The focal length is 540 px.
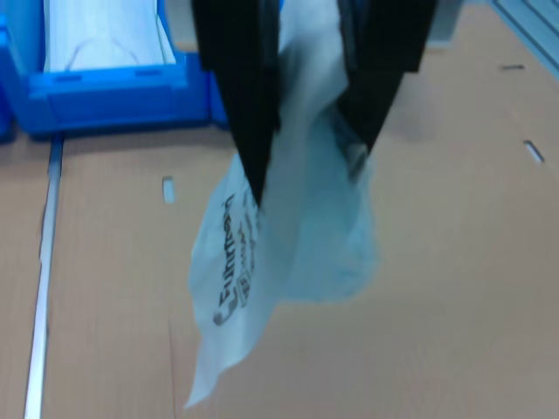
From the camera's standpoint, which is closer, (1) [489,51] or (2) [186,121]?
(2) [186,121]

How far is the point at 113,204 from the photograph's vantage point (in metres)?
0.406

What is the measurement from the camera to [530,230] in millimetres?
415

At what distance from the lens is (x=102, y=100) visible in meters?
0.417

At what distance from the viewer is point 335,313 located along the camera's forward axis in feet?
1.166

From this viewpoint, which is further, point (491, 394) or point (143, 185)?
point (143, 185)

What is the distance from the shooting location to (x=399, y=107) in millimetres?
507

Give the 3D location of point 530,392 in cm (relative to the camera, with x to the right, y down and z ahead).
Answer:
(15.0, 11.1, 32.8)

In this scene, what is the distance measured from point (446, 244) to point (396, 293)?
2.44 inches

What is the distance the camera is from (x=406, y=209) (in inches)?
16.60

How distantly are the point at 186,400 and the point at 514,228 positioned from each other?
0.272 metres

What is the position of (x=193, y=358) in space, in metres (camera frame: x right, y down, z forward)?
(-0.054, 0.091, 0.329)

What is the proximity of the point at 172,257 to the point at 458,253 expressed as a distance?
0.206 metres

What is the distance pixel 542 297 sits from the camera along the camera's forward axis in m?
0.375

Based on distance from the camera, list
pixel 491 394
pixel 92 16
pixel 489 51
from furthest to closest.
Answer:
pixel 489 51 > pixel 92 16 > pixel 491 394

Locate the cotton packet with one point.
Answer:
(288, 253)

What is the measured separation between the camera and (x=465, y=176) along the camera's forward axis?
0.451 metres

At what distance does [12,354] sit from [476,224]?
330mm
